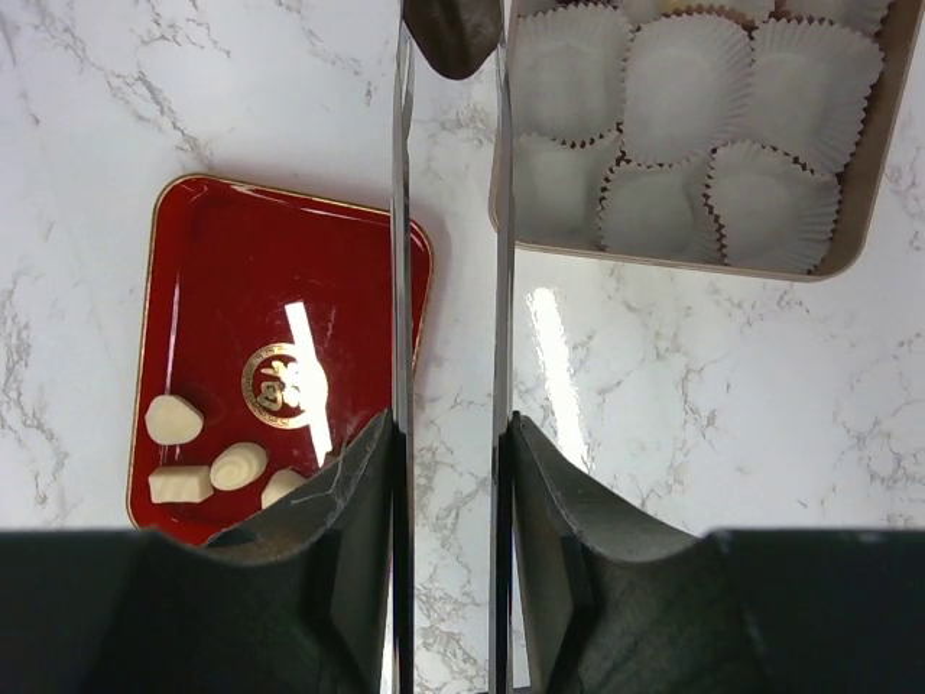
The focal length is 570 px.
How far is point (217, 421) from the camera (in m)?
0.366
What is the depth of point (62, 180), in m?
0.345
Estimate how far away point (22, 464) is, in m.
0.383
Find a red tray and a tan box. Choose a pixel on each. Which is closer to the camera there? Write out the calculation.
Red tray: at (268, 278), depth ≈ 34.8 cm
Tan box: at (859, 180), depth ≈ 28.2 cm
Depths: 28.2 < 34.8
Answer: tan box
